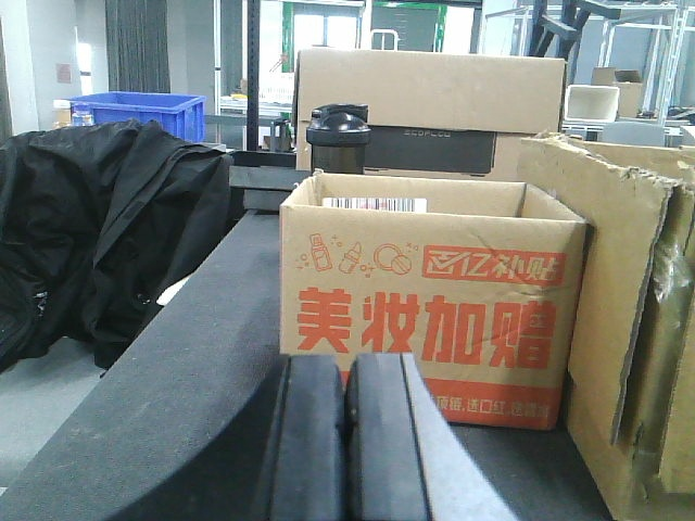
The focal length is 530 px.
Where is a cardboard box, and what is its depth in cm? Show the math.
Location: (467, 284)
Edge pixels: (281, 283), (573, 309)
Apparent size = sqrt((573 - 281)**2 + (309 - 283)**2) = 293 px
Real size ~ 19.9 cm
Depth = focal length * real size / apparent size = 530 * 19.9 / 293 = 36.0 cm
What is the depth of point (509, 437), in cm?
38.3
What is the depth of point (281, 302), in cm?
40.4
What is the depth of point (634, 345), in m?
0.278
